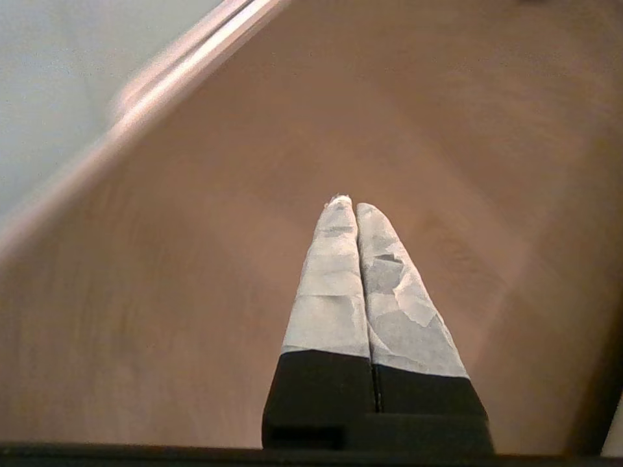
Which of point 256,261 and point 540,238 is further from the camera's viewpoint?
point 540,238

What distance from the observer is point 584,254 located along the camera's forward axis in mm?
993

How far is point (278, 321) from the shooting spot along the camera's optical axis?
0.87 metres

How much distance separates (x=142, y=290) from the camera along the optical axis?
2.603 ft

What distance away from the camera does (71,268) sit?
75.9 centimetres

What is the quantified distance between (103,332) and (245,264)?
293mm

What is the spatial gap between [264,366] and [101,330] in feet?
1.02

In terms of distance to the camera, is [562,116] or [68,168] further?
[562,116]

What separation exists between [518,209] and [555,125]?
237 millimetres

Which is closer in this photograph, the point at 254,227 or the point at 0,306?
the point at 0,306

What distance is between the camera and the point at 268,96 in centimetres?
100.4

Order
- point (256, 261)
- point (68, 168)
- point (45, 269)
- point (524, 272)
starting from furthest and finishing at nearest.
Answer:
point (524, 272) > point (256, 261) > point (45, 269) > point (68, 168)

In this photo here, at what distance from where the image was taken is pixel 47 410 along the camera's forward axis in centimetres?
69.3

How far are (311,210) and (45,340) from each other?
1.823 ft

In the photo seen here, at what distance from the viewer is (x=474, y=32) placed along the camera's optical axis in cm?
107.5

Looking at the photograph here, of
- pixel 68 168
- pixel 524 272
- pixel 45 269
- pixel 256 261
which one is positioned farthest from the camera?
pixel 524 272

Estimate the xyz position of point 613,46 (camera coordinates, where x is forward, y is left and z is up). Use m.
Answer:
(1.113, -0.822, 0.509)

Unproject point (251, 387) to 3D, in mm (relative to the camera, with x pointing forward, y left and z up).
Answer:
(817, 118, -303)

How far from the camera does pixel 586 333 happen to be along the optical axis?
102.4cm

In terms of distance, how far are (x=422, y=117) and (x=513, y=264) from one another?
18.51 inches

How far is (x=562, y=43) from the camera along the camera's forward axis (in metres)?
1.10

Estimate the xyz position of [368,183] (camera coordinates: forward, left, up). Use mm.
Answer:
(1038, -144, 125)

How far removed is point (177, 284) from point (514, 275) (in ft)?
2.66
